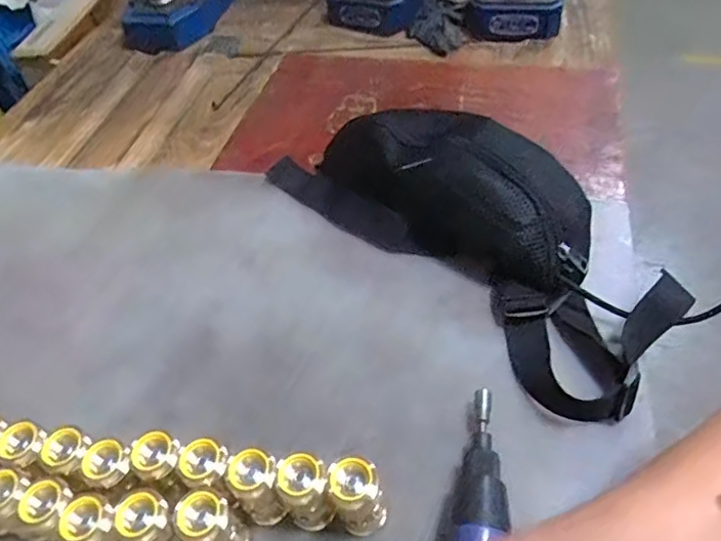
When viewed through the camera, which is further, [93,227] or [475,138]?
[93,227]

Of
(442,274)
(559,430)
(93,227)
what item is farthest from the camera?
(93,227)

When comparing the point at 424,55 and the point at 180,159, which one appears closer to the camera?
the point at 180,159

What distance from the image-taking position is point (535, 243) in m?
0.461

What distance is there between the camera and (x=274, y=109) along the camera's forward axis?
703 millimetres

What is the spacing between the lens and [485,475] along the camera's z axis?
0.365m

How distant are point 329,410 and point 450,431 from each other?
0.308 ft

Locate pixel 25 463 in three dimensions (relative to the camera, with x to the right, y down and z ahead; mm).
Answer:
(-223, 128, 383)

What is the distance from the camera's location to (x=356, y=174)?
53.4cm

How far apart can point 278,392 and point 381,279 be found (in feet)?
0.448

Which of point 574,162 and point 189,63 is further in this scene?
point 189,63

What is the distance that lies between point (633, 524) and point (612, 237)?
0.367 meters

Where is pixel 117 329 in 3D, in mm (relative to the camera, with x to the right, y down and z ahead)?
(-214, 52, 505)

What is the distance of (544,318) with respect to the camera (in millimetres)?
464

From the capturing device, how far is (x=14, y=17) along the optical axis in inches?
53.58

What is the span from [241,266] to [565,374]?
29.9 cm

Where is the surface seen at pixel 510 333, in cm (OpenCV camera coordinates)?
(12.2, 5.1, 46.7)

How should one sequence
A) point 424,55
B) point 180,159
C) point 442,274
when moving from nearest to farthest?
point 442,274 → point 180,159 → point 424,55

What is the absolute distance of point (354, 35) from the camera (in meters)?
0.848

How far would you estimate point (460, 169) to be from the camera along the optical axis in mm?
484

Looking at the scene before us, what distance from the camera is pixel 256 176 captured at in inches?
24.29

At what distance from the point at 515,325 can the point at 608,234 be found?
146 millimetres

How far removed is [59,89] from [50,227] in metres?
0.313
